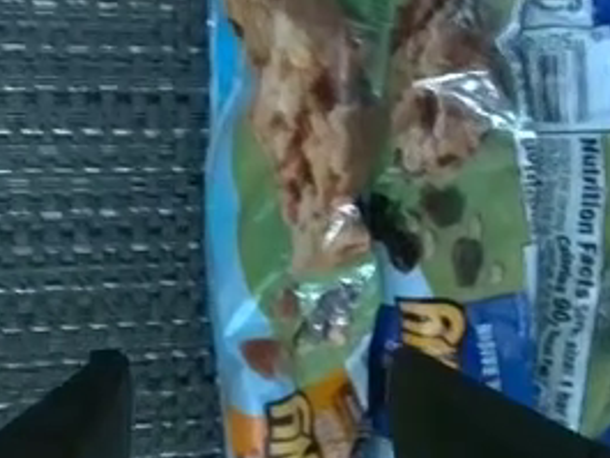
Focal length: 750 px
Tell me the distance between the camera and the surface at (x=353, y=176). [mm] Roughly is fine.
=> 113 millimeters
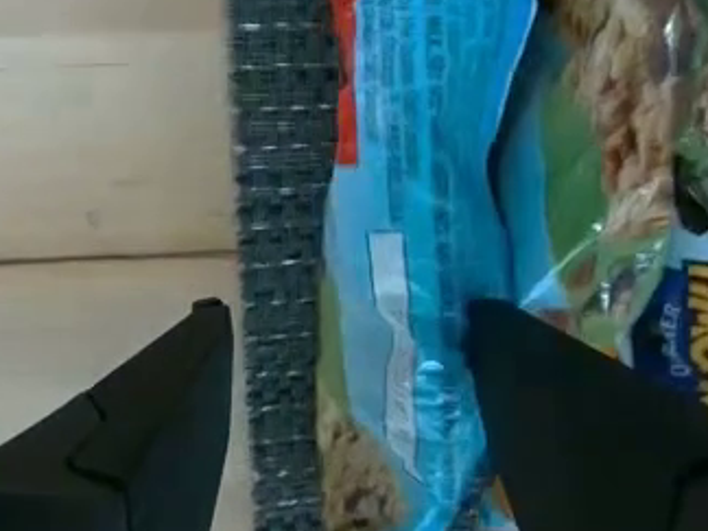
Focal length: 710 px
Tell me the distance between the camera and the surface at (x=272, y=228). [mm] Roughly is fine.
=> 129 millimeters
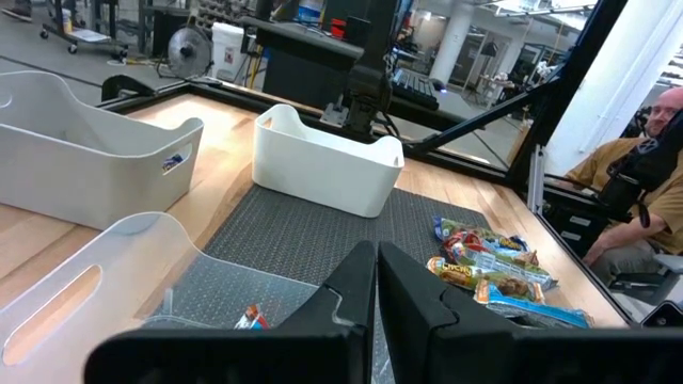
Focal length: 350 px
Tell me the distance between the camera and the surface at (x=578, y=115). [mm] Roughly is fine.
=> 3121 millimeters
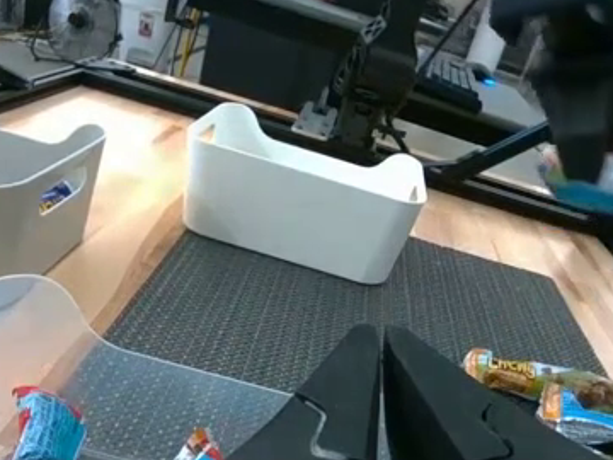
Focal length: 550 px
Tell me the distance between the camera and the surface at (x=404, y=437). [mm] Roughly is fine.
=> 83 millimeters
